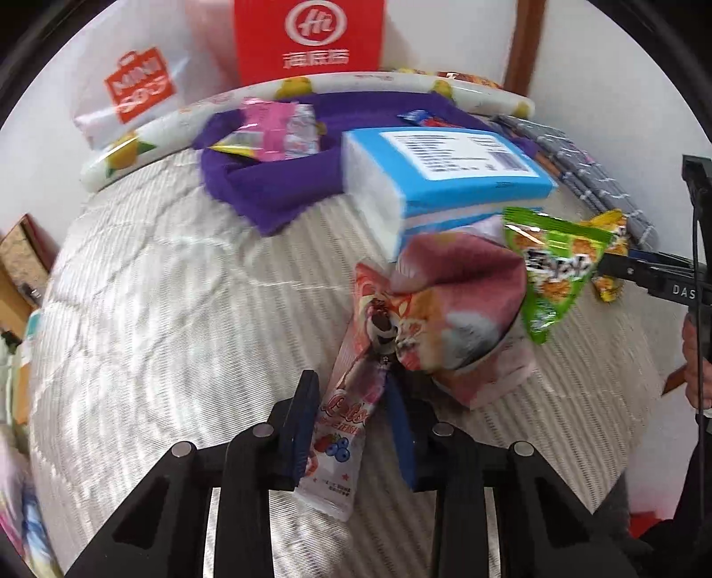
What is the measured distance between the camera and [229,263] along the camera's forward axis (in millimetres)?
172

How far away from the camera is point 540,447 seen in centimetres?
11.2

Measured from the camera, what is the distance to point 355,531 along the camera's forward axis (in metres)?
0.09

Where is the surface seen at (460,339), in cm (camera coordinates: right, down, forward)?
(4.0, 1.1, 9.5)

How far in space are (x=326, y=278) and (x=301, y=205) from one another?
72 mm

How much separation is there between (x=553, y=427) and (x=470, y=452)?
10.6cm

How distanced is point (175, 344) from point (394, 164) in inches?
6.55

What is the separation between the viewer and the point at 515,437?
0.12 metres

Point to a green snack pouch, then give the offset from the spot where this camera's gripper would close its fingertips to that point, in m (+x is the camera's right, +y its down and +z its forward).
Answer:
[556,276], offset (0.116, -0.053, -0.009)

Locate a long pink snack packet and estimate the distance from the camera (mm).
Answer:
(343, 427), 112 mm

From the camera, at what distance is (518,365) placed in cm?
13.4

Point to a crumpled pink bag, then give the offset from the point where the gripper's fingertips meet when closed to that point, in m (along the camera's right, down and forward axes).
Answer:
(454, 311), offset (0.036, -0.034, -0.039)

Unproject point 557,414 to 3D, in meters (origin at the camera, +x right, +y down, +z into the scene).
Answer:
(0.125, 0.064, 0.122)

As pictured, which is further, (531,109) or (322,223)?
(531,109)

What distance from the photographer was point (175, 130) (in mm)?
239

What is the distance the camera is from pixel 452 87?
1.076ft

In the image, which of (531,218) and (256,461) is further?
(531,218)

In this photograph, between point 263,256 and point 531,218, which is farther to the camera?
point 263,256

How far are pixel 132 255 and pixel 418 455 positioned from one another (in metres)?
0.25

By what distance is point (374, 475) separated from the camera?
4.31 inches
